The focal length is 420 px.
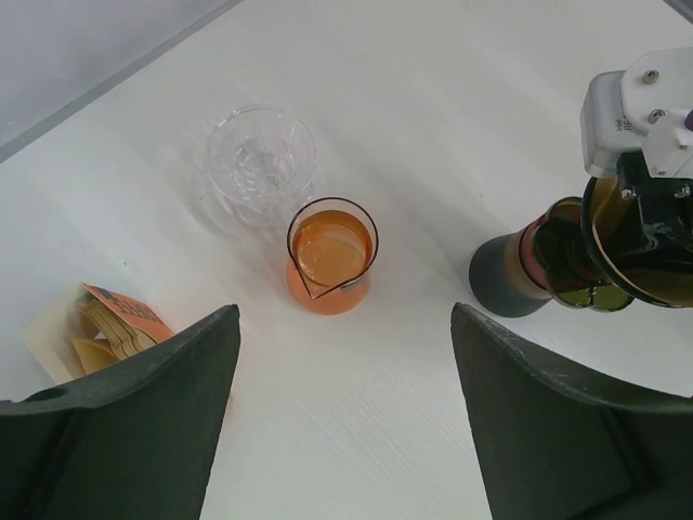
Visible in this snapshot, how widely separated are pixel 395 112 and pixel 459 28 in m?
0.15

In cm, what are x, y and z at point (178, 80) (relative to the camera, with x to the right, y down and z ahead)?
(-20.4, -21.6, 49.6)

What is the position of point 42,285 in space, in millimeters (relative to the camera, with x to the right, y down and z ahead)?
(-316, 23, 431)

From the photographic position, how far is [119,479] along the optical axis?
0.238 feet

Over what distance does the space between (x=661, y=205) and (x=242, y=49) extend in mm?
477

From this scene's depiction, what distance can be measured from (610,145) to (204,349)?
0.18 meters

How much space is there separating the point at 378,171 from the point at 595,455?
17.48 inches

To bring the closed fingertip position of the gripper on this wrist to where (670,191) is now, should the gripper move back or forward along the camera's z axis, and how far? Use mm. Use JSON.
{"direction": "forward", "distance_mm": 60}

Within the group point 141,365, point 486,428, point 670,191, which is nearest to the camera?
point 141,365

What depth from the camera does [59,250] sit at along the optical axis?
0.44m

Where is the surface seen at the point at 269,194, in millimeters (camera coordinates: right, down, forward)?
(-90, -77, 471)

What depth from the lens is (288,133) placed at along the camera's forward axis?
1.609 ft

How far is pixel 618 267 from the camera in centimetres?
26.4

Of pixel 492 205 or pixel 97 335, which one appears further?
pixel 492 205

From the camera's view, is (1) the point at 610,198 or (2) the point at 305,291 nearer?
(1) the point at 610,198

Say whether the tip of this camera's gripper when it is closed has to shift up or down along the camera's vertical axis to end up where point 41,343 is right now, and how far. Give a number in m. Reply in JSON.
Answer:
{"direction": "down", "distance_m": 0.041}

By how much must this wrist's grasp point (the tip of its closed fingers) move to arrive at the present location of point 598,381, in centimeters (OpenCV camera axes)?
(5.0, 0.5, -6.8)

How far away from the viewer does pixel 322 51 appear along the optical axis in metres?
0.52

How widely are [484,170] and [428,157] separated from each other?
68 mm

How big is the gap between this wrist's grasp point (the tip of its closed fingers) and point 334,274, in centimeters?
20.6

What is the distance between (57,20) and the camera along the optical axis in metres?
0.41

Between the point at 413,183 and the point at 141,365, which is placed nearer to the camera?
the point at 141,365

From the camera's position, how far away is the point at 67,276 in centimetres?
43.5

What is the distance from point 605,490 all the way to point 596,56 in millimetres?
637

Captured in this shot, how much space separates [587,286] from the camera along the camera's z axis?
12.28 inches

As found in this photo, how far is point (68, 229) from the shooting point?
0.45 metres

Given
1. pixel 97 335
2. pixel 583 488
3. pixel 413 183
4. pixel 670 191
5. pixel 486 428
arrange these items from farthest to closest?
pixel 413 183, pixel 97 335, pixel 670 191, pixel 486 428, pixel 583 488
